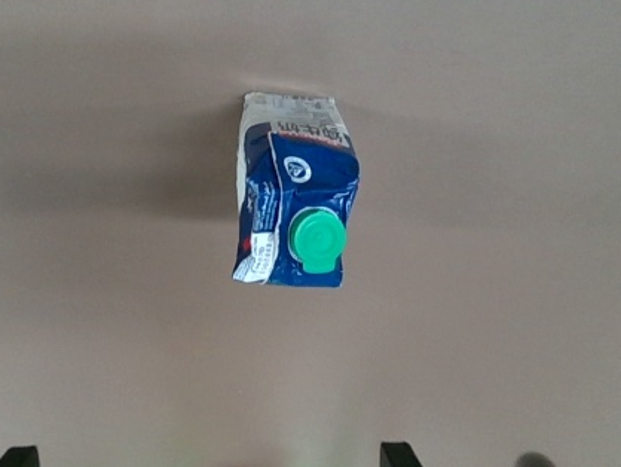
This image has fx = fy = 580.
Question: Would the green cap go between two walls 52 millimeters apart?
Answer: Yes.

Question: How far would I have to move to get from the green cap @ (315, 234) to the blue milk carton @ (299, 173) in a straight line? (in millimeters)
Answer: 36

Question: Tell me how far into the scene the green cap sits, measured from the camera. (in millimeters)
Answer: 324

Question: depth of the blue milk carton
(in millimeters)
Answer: 329

